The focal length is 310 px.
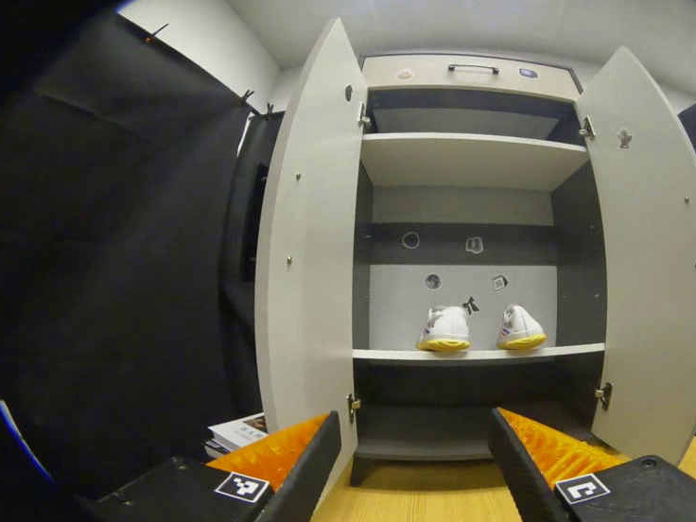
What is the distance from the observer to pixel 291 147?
287mm

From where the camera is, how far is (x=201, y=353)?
0.823 metres

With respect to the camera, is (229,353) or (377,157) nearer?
(377,157)

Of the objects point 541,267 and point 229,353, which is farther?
point 229,353

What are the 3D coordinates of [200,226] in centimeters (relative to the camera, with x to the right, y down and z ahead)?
(-47.5, -12.8, 87.8)

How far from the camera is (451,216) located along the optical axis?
716mm

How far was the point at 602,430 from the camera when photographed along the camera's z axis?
0.929 ft

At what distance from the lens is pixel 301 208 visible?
0.318 m

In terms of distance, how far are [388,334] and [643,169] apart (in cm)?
67.6

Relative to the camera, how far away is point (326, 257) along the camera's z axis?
0.395 metres

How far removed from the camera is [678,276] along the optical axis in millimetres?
188

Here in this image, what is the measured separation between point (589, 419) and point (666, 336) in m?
0.269

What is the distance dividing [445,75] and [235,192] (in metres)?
0.785

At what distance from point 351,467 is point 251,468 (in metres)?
0.498

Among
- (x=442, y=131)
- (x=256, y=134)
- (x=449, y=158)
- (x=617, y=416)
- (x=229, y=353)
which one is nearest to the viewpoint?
(x=617, y=416)

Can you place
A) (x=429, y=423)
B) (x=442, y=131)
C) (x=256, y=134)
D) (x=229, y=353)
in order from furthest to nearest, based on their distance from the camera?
(x=256, y=134) → (x=229, y=353) → (x=442, y=131) → (x=429, y=423)

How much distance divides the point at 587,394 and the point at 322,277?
1.713 ft

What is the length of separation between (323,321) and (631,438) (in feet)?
1.600

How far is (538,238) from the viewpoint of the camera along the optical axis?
2.110 ft

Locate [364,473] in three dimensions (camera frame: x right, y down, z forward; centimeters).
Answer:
(0.0, 47.7, 46.7)

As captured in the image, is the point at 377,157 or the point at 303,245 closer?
the point at 303,245

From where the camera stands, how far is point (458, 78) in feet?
1.682

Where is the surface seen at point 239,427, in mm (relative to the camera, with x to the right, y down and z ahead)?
(-272, 404, 553)
